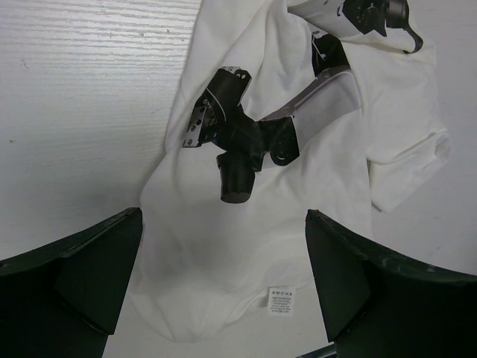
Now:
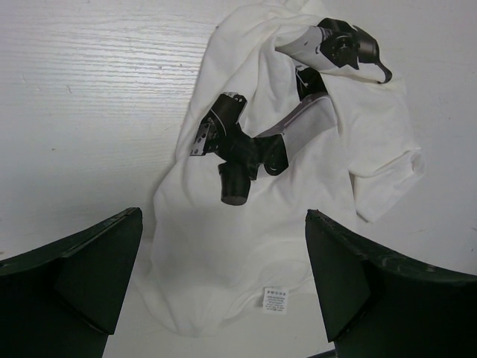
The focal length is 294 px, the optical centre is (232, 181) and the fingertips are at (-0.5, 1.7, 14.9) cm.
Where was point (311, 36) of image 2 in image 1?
out of view
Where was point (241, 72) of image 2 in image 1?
[243, 40]
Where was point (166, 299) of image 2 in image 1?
[160, 308]
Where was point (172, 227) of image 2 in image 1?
[163, 228]
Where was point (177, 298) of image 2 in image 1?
[172, 305]
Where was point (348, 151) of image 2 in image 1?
[367, 134]
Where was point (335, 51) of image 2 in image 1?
[361, 12]
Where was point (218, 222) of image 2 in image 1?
[217, 221]
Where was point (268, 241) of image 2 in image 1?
[274, 238]
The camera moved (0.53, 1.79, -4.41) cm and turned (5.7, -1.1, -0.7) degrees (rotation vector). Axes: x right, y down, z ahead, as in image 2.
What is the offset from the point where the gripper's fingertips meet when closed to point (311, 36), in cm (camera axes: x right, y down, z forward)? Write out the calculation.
In image 1: out of view, so can't triangulate
Estimated depth ≈ 25.0 cm
Right of the camera ≈ 6.7 cm
Down from the camera ≈ -12.5 cm
From the fingertips = (right, down, depth) - fingertips = (6.7, -12.5, 25.0) - (-0.5, 1.7, 14.9) = (7.2, -14.2, 10.1) cm
Would closing now pinch that exact spot? no
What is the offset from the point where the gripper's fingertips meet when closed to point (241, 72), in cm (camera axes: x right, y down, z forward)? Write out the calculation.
In image 1: (243, 40)
Lens distortion: small
Corrected for the turn = (243, 40) rotated by (-5.7, 1.1, 0.7) degrees = (250, 75)
Disparity in x = 250 - 241 = 9 px, too small to triangulate
Estimated depth ≈ 25.9 cm
Right of the camera = (x - centre x) * depth / focal length = (241 - 232) * 25.9 / 294 = 0.8 cm
Down from the camera = (y - centre y) * depth / focal length = (72 - 181) * 25.9 / 294 = -9.6 cm
From the fingertips = (right, down, depth) - fingertips = (0.8, -9.6, 25.9) - (-0.5, 1.7, 14.9) = (1.3, -11.3, 11.0) cm
Would closing now pinch that exact spot? no
